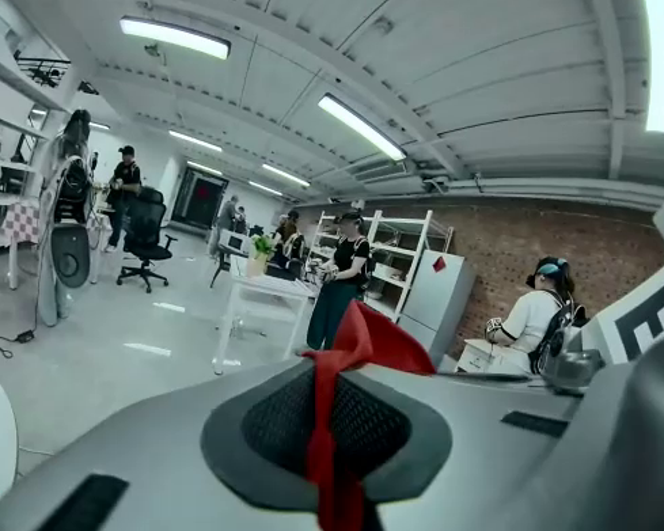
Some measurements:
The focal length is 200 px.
**Question:** Give me the range from the camera to pixel (311, 196).
A. 341 centimetres
B. 547 centimetres
C. 212 centimetres
**Answer:** B

**Question:** is pixel (234, 79) behind pixel (433, 158) depth-wise
A. Yes
B. No
**Answer:** B

**Question:** what is the distance from camera to pixel (317, 128) minus the distance to pixel (359, 125)
A. 163 centimetres
B. 85 centimetres
C. 45 centimetres
**Answer:** B

